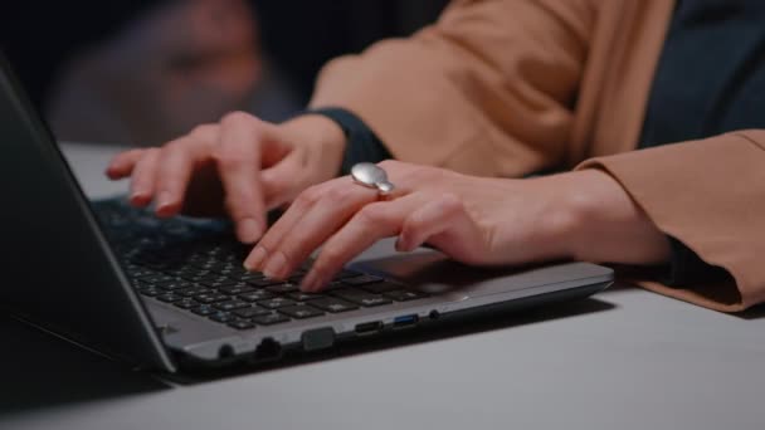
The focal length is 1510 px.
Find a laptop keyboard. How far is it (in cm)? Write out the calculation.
Location: (222, 275)
Opposite edges: (106, 233), (425, 296)
Apparent size = sqrt((425 - 106)^2 + (296 - 233)^2) = 325 px
Actual size: about 17.0 cm
Distance = focal length * actual size / apparent size = 1510 * 17.0 / 325 = 79.0 cm
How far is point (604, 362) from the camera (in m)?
0.702
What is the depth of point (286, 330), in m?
0.689
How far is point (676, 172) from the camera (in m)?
0.816
